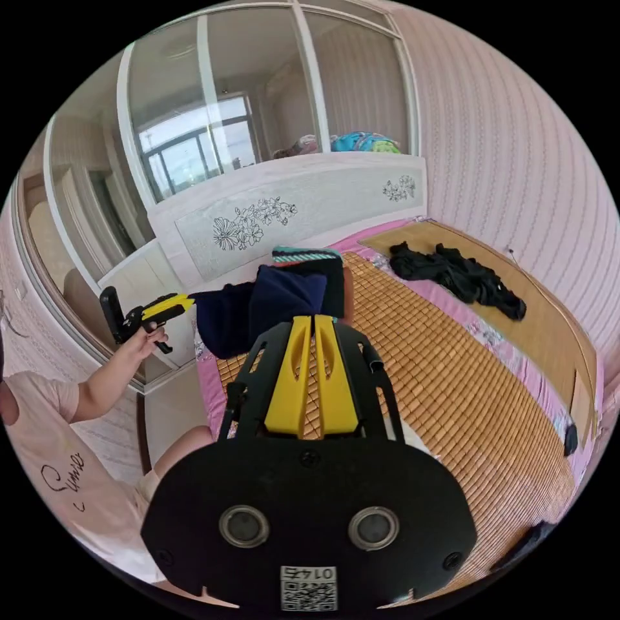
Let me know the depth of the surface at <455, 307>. 54 cm
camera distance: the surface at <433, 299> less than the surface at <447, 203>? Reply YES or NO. YES
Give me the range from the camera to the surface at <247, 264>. 88 cm
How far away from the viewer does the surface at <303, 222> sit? 87 cm
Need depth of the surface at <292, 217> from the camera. 84 cm
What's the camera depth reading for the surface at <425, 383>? 40 cm
